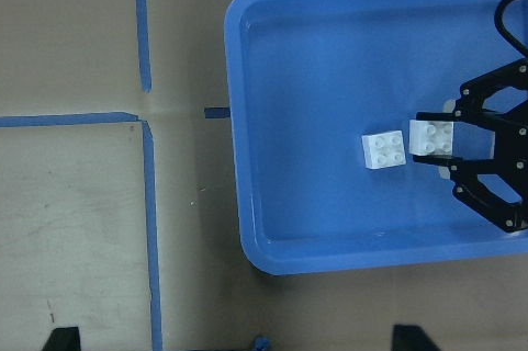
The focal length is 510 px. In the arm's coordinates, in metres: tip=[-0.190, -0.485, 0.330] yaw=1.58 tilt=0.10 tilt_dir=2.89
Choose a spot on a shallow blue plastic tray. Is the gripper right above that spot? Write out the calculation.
Shallow blue plastic tray: at (336, 59)
Where the gripper would land: (206, 202)
Offset right in the picture ≈ 0.129 m
Offset up in the picture ≈ 0.137 m
Picture right, in the arm's axes = (cos(yaw), sin(yaw)) = (cos(1.58), sin(1.58)) = (-0.009, 1.000)
Picture up, in the arm's axes = (-sin(yaw), cos(yaw)) = (-1.000, -0.009)
Move = offset right × picture right + offset up × picture up = 0.129 × (-0.009, 1.000) + 0.137 × (-1.000, -0.009) = (-0.138, 0.128) m
Target = tip + move = (-0.190, -0.485) + (-0.138, 0.128) = (-0.328, -0.357) m
Distance to move = √((-0.138)² + 0.128²) = 0.188 m
Lined up (within 0.02 m)? 0.188 ≥ 0.02, so no
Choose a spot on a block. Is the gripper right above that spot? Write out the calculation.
Block: at (383, 147)
Where the gripper would land: (206, 202)
Offset right in the picture ≈ 0.167 m
Offset up in the picture ≈ 0.050 m
Picture right, in the arm's axes = (cos(yaw), sin(yaw)) = (cos(1.58), sin(1.58)) = (-0.009, 1.000)
Picture up, in the arm's axes = (-sin(yaw), cos(yaw)) = (-1.000, -0.009)
Move = offset right × picture right + offset up × picture up = 0.167 × (-0.009, 1.000) + 0.050 × (-1.000, -0.009) = (-0.052, 0.167) m
Target = tip + move = (-0.190, -0.485) + (-0.052, 0.167) = (-0.242, -0.318) m
Distance to move = √((-0.052)² + 0.167²) = 0.175 m
Lined up (within 0.02 m)? 0.175 ≥ 0.02, so no
